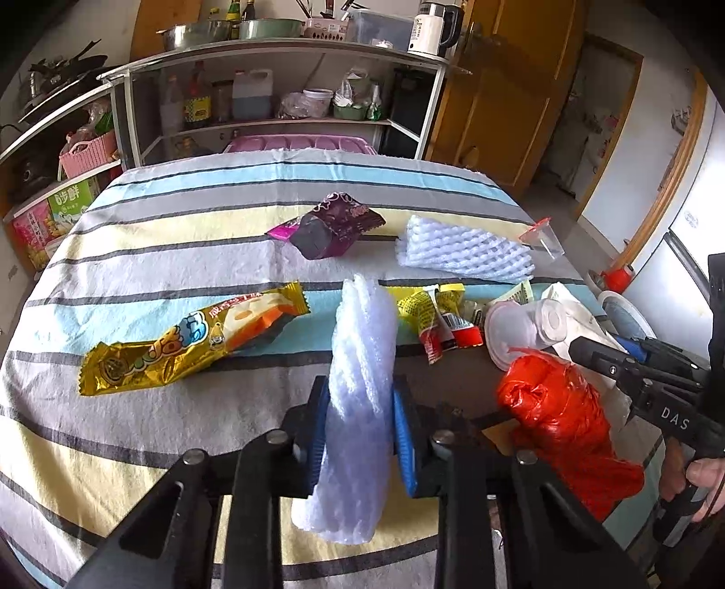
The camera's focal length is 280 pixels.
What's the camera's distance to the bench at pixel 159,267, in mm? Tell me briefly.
About 162 millimeters.
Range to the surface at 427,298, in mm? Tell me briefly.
Looks like 147 millimeters.
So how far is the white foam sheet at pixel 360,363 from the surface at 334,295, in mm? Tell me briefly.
Straight line: 70 millimeters.
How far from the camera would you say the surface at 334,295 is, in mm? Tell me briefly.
Looks like 170 millimeters.
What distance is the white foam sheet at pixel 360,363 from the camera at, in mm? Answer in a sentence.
The camera is 109 millimeters from the white foam sheet at pixel 360,363.
